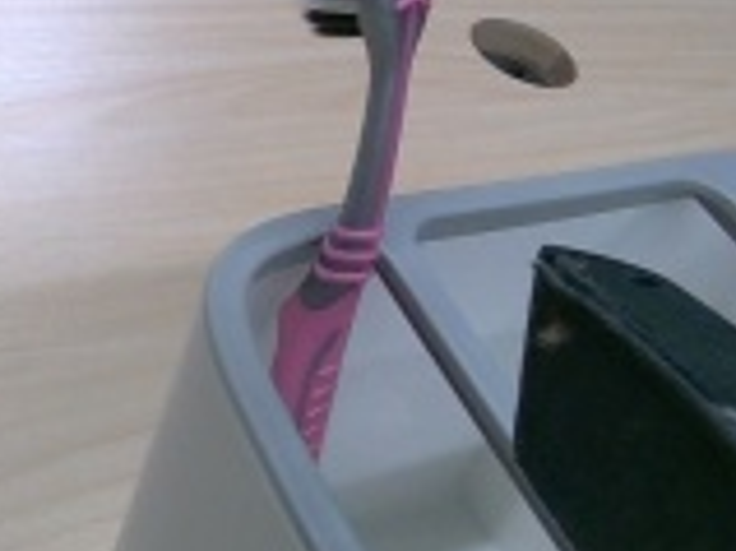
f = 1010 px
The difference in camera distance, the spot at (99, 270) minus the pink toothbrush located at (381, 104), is 13.2 cm.
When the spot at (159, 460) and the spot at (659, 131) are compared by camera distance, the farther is the spot at (659, 131).
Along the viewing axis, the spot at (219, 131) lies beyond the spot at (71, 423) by 10.4 cm.
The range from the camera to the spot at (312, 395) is 15.7 cm.
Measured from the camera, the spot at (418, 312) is 15.4 cm away.
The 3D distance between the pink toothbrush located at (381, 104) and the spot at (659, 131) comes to 33.8 cm.
